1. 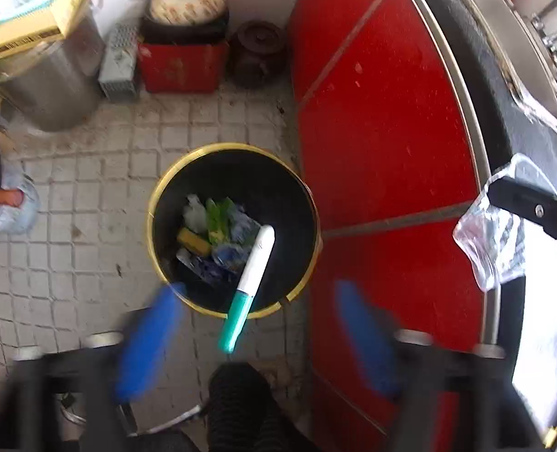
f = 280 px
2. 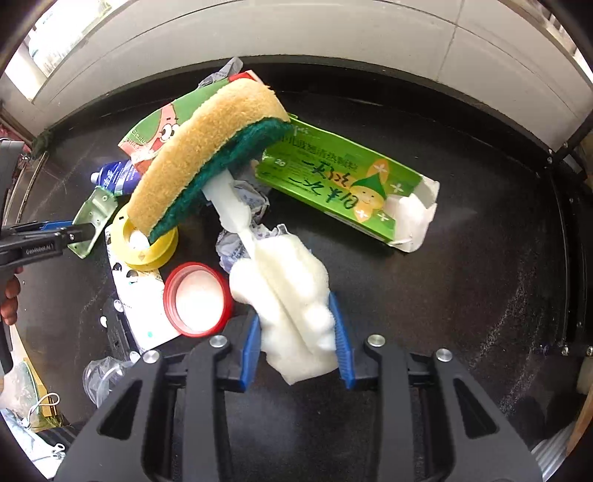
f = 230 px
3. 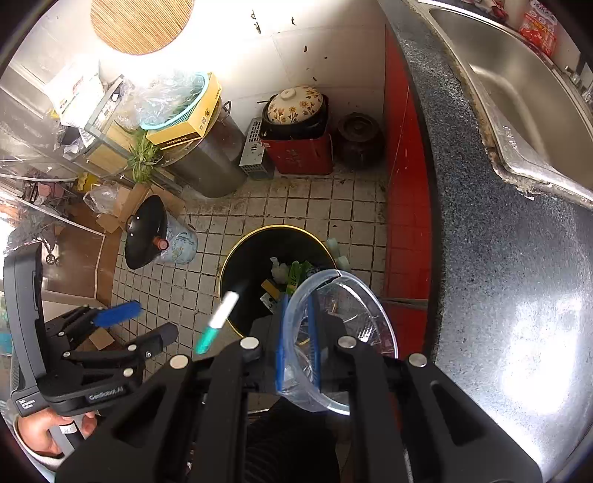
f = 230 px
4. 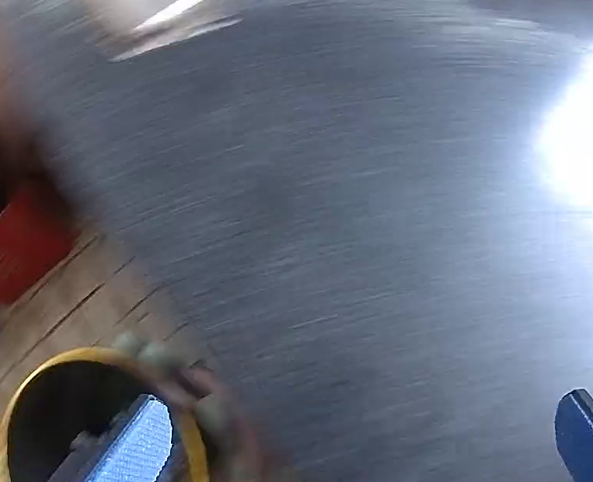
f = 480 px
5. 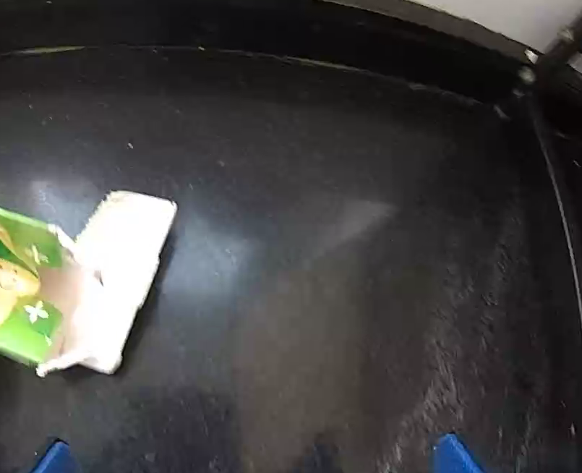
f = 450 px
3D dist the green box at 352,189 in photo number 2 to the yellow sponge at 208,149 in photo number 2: 93 mm.
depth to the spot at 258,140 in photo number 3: 953 mm.
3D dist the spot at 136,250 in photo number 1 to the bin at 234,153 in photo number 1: 554 mm.
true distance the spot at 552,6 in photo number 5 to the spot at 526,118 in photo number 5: 67 mm.
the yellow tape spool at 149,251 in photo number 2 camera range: 145 mm.
